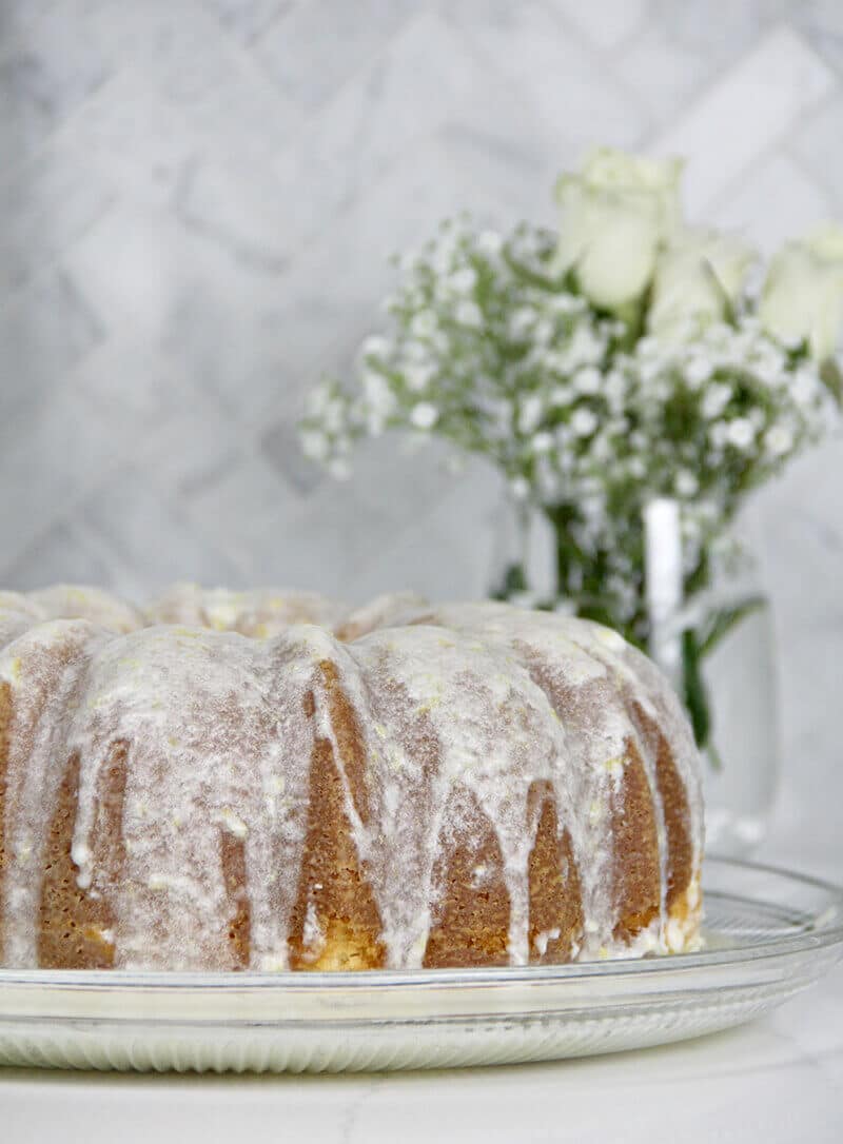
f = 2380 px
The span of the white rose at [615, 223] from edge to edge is 1.7 in.
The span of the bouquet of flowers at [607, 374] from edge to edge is 9.2 in.
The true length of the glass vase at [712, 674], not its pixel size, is 6.2 in.
